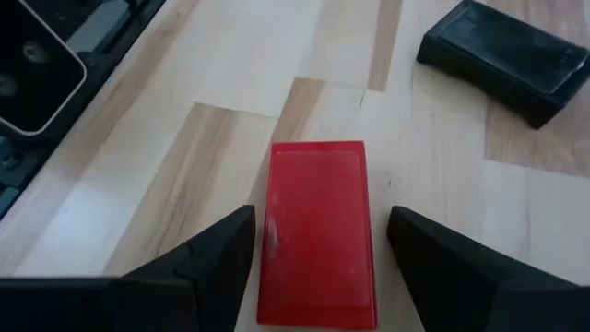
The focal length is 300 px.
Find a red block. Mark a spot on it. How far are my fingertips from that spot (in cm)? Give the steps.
Where the fingertips would meet: at (325, 220), depth ≈ 10.9 cm
Red block: at (316, 293), depth ≈ 8.2 cm
Forward = object depth − fingertip depth = 8.2 − 10.9 = -2.7 cm
Right of the fingertips ≈ -0.5 cm
Down from the fingertips ≈ 1.6 cm
Distance = √(forward² + right² + down²) = √((-2.7)² + (-0.5)² + 1.6²) = 3.2 cm
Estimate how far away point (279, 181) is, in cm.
9.9
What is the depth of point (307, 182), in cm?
9.8
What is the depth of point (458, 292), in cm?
6.8
